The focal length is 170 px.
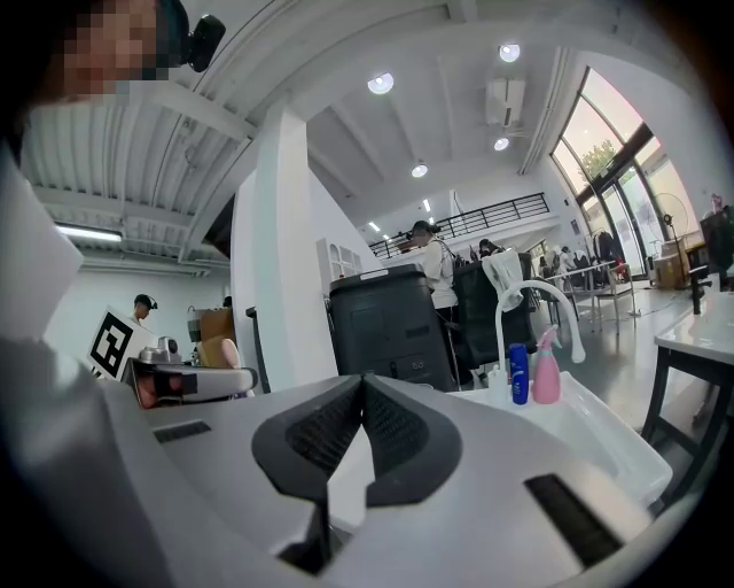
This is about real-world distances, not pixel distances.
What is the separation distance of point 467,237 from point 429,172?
2.537 metres

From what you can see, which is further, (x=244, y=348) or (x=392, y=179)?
(x=392, y=179)

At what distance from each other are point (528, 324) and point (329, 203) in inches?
126.43

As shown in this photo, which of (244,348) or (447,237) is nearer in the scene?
(244,348)

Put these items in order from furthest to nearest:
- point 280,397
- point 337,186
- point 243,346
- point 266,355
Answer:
1. point 337,186
2. point 243,346
3. point 266,355
4. point 280,397

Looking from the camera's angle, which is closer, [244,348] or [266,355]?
[266,355]

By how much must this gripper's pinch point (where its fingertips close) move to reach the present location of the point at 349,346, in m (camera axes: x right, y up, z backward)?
(-0.085, -0.220, -0.724)

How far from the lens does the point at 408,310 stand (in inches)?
31.98

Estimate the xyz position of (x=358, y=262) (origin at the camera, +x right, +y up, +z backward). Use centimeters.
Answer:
(-15.9, 47.7, -287.6)

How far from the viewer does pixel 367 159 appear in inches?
178.47

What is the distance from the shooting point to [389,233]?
22.411ft

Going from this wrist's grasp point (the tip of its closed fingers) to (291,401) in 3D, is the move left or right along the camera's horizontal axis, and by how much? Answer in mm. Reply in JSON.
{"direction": "left", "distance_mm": 27}

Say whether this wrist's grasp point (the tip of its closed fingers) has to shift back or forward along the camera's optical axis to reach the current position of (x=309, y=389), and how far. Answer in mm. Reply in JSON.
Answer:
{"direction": "back", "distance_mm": 24}

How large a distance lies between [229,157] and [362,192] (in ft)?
18.160

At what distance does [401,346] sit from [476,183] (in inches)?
258.16

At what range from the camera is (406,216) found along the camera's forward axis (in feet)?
20.333

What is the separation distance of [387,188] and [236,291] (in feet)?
20.107

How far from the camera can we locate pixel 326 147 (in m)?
3.879

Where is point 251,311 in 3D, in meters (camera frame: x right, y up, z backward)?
(-0.817, -0.147, -1.084)

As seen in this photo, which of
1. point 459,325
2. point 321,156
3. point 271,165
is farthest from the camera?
point 321,156

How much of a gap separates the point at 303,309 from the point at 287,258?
0.217 m

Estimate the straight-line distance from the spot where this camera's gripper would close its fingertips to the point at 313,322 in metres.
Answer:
0.657

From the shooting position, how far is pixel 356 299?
84.8 cm

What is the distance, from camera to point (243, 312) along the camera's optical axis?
1275 mm

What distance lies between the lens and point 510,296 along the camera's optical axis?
0.710 metres

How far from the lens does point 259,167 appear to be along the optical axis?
77.6cm

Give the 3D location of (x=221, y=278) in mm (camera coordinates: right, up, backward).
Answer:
(-3094, 262, -3038)
